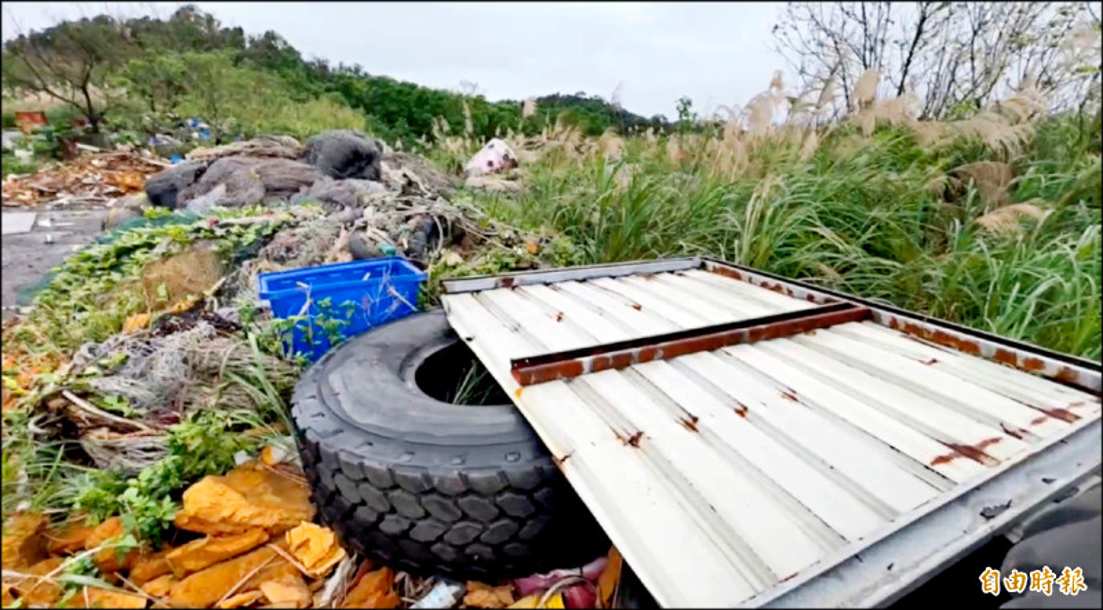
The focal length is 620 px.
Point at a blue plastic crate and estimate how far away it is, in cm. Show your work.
Pixel: (341, 300)
Opposite edges: (272, 313), (428, 276)
Span in the image = √((428 - 272)² + (313 - 276)²) = 160 px
Physical span ≈ 60.3 cm
Depth = focal length · physical span / span in the image = 620 · 60.3 / 160 = 233.7 cm
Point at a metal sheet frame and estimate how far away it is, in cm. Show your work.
Pixel: (679, 344)
Opposite edges: (513, 374), (869, 311)
Span in the image = √((869 - 513)² + (374 - 311)²) = 362 px
Physical span ≈ 99.6 cm
Depth = focal length · physical span / span in the image = 620 · 99.6 / 362 = 170.6 cm
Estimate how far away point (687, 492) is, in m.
1.188
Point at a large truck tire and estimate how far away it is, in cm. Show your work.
Pixel: (432, 464)
Opposite edges: (308, 370), (570, 566)
Span in the image = √((570 - 308)² + (566 - 370)²) = 327 px
Physical span ≈ 73.2 cm
Depth = focal length · physical span / span in the image = 620 · 73.2 / 327 = 138.8 cm
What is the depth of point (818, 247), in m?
2.869
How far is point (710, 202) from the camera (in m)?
3.207
